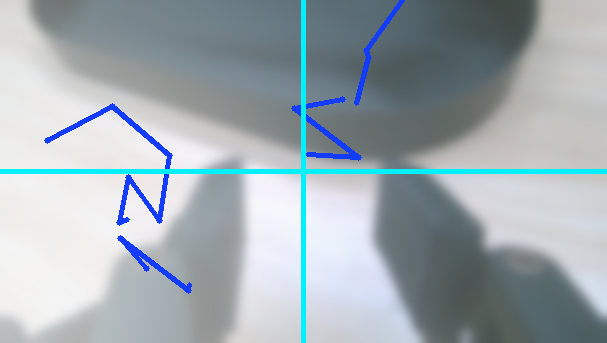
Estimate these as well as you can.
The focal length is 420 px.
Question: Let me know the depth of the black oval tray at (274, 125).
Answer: 0.183 m

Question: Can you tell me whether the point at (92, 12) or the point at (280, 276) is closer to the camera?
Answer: The point at (280, 276)

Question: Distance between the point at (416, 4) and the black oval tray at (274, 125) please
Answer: 0.125 m

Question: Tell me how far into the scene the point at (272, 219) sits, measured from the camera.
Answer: 0.170 m

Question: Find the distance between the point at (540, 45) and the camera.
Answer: 0.219 m

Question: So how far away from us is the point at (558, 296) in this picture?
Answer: 0.062 m

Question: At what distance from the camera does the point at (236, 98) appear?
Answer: 0.180 m

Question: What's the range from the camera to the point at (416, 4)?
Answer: 0.246 m

